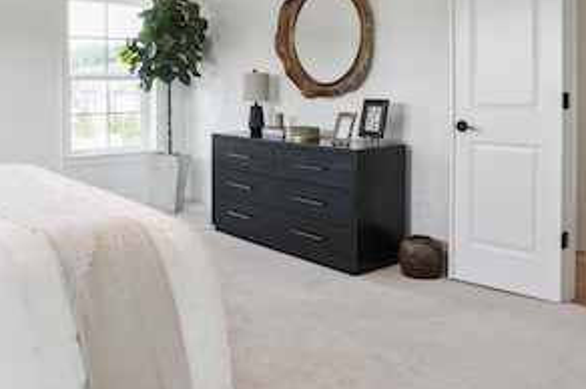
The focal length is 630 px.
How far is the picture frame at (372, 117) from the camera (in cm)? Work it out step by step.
Edges: (376, 99), (370, 139)
Physical size ≈ 27.5 cm
Size in pixels = √((376 − 370)² + (139 − 99)²) = 40 px
Distance = focal length × physical size / size in pixels = 630 × 27.5 / 40 = 433.1 cm
